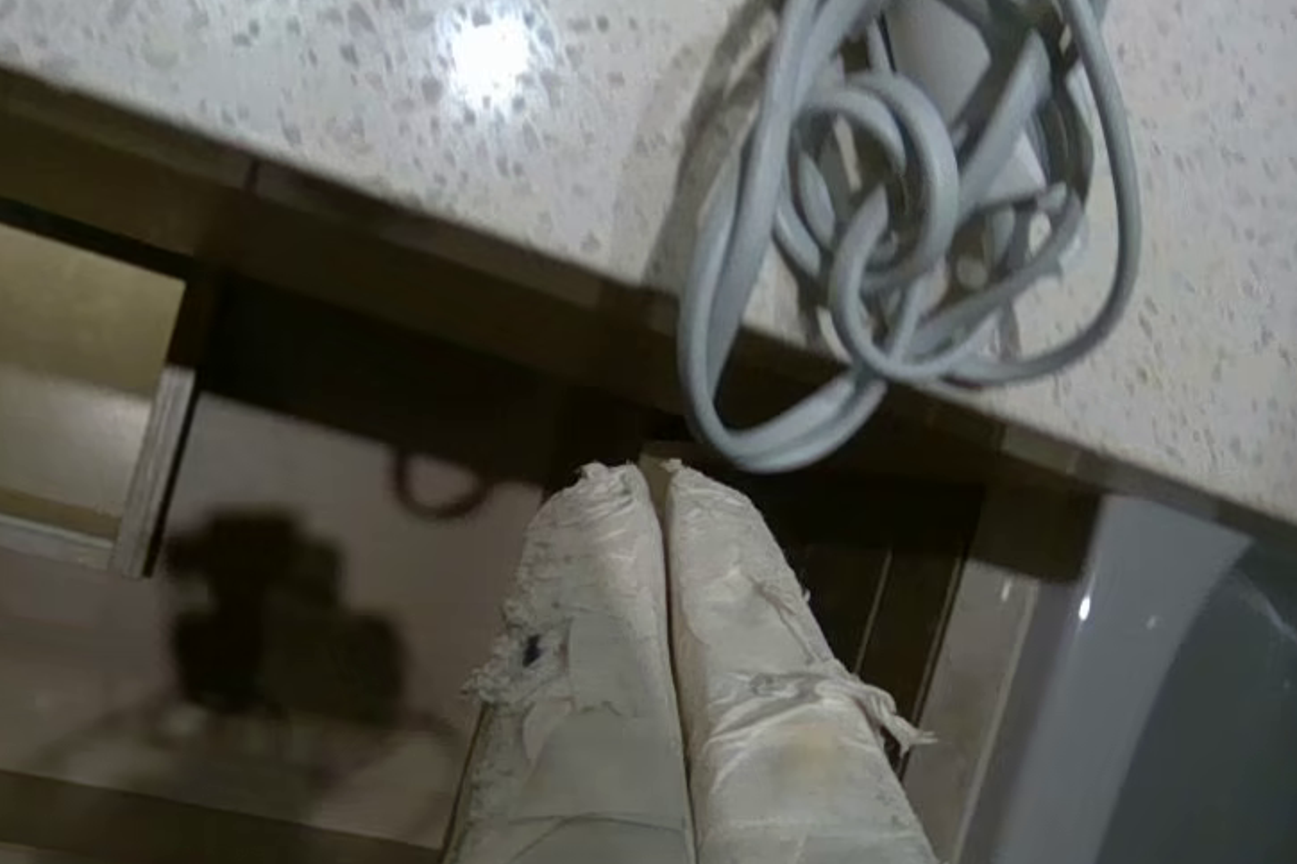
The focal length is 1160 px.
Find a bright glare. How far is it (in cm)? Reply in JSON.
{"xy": [491, 56], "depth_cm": 23.3}
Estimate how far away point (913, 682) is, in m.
0.614
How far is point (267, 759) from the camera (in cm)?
81.1
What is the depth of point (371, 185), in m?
0.229
